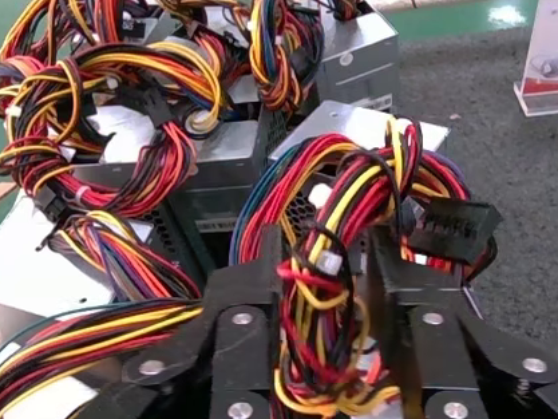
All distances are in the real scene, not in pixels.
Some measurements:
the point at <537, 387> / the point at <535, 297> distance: 34.4 cm
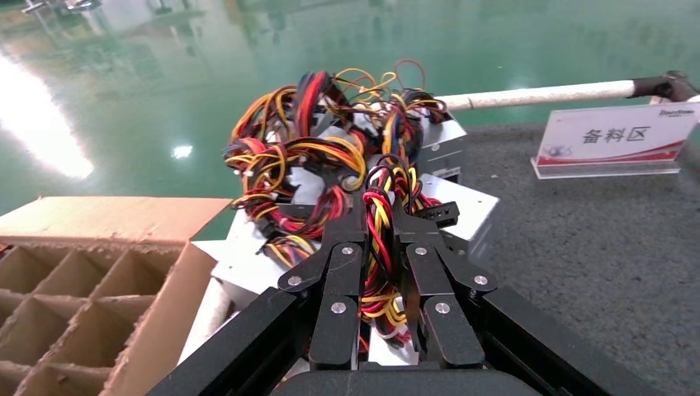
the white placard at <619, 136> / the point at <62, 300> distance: 78.4 cm
